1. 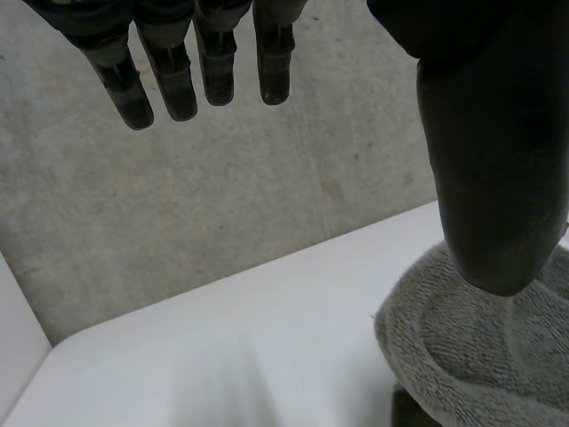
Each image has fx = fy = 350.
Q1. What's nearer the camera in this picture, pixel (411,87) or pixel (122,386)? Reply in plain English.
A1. pixel (122,386)

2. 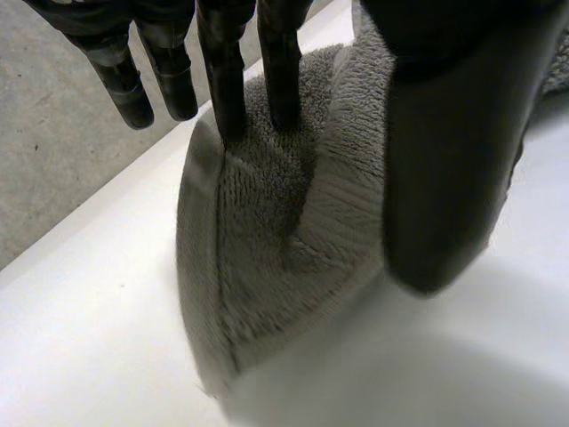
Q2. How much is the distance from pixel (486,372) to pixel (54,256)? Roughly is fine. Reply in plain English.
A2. About 46 cm.

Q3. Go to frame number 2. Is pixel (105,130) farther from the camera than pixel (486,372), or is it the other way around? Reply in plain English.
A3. That would be pixel (105,130).

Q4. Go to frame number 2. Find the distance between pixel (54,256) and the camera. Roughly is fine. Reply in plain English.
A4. Approximately 42 cm.

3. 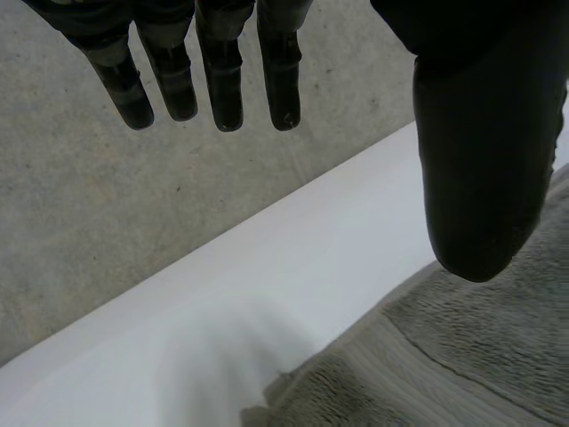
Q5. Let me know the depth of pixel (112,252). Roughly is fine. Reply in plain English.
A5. Looks like 52 cm.

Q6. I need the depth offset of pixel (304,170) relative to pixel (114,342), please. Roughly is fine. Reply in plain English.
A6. Close to 26 cm.

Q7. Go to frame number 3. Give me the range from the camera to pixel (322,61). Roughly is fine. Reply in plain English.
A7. I'd estimate 64 cm.

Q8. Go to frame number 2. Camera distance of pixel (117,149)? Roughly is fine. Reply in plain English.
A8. Depth: 56 cm.

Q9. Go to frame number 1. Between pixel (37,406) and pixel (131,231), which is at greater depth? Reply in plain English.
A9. Pixel (131,231) is further away.

